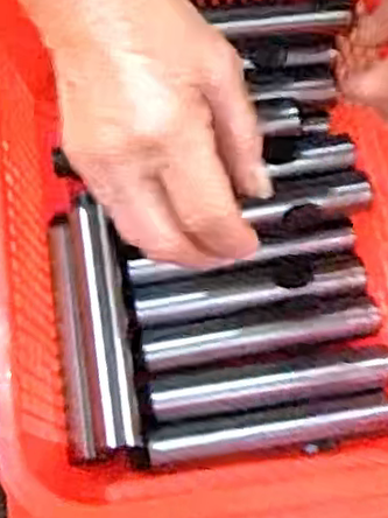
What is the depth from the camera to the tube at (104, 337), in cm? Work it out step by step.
Edge pixels: (88, 194), (117, 450)
Real size across the line of sight ≈ 14.6 cm
Apparent size = √((117 - 88)² + (450 - 194)²) = 258 px
Focal length ≈ 780 px
Depth = focal length · real size / apparent size = 780 · 14.6 / 258 = 44.1 cm
